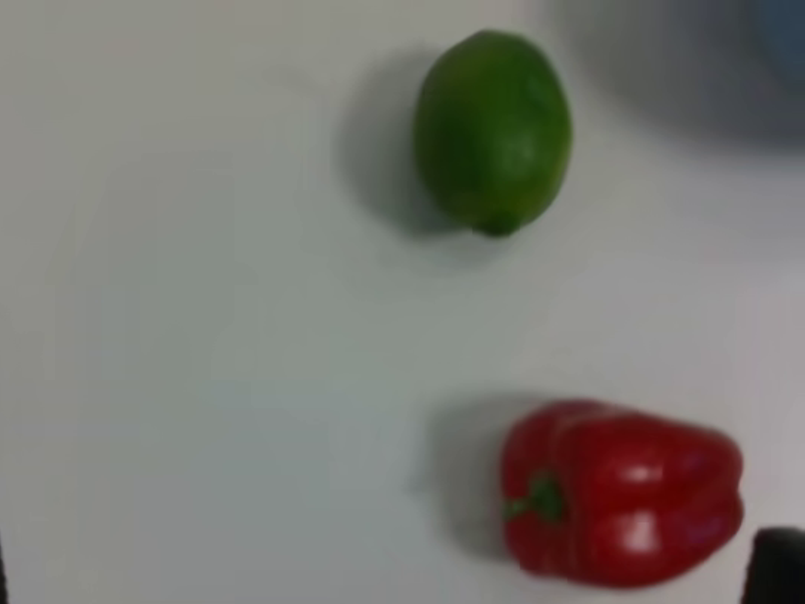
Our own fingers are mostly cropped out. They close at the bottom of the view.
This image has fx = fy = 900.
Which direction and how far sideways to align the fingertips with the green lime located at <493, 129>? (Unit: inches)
2.1 inches to the right

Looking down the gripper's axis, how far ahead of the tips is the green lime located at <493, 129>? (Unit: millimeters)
227 millimeters

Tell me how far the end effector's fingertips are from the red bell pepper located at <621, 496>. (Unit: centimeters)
21.5 centimeters

